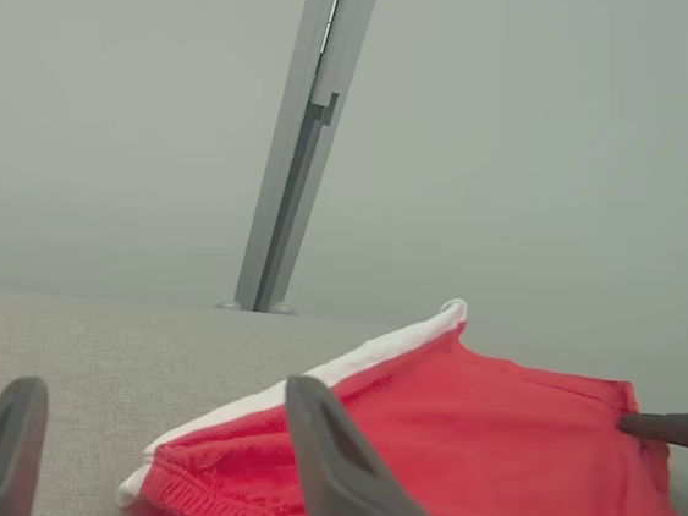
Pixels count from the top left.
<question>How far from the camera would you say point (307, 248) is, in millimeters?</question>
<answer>777</answer>
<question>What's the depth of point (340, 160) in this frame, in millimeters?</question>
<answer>747</answer>
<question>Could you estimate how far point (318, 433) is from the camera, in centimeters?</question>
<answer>9</answer>
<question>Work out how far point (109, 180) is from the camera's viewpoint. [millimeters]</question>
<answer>644</answer>
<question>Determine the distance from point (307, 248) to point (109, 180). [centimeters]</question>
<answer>26</answer>
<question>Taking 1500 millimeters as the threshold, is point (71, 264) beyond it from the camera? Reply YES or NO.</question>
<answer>NO</answer>
